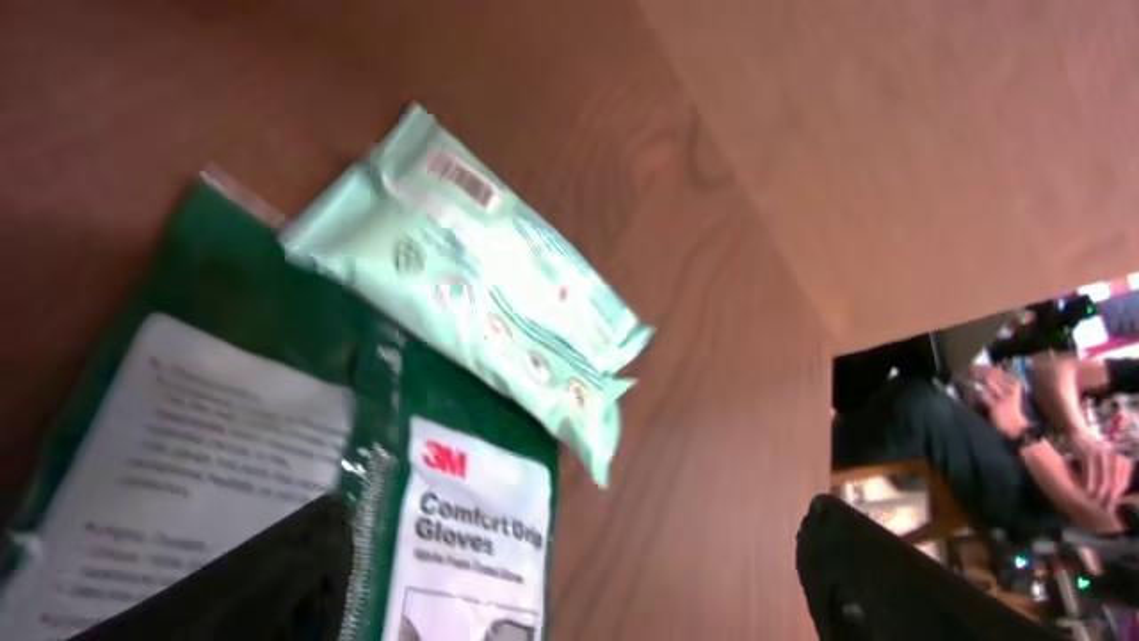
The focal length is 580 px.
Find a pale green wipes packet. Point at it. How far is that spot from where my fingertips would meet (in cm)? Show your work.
Where the fingertips would meet: at (568, 526), depth ≈ 9.5 cm
Pale green wipes packet: at (417, 228), depth ≈ 19.1 cm
Ahead = object depth - fingertip depth = 19.1 - 9.5 = 9.6 cm
Right of the fingertips ≈ -5.1 cm
Down from the fingertips ≈ -6.4 cm
Total distance = sqrt(ahead^2 + right^2 + down^2) = sqrt(9.6^2 + (-5.1)^2 + (-6.4)^2) = 12.6 cm
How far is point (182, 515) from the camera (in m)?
0.123
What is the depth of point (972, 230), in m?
0.514
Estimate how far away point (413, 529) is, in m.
0.162
